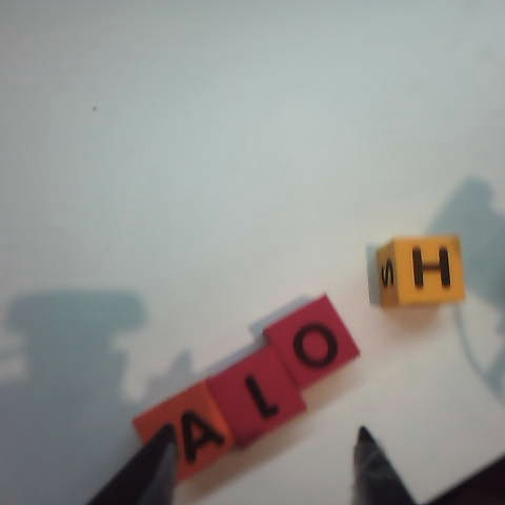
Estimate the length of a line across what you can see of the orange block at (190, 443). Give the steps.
Real size ≈ 5.0 cm
Edge pixels: (168, 400), (203, 467)
Apparent size = √((203 − 168)² + (467 − 400)²) = 76 px
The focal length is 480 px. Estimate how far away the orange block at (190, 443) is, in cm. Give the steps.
Distance from the camera = focal length × real size / apparent size = 480 × 5.0 / 76 = 31.6 cm
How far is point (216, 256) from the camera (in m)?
0.382
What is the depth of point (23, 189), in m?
0.374
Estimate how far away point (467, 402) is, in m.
0.384
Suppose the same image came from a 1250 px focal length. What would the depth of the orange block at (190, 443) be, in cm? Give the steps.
Distance from the camera = focal length × real size / apparent size = 1250 × 5.0 / 76 = 82.2 cm
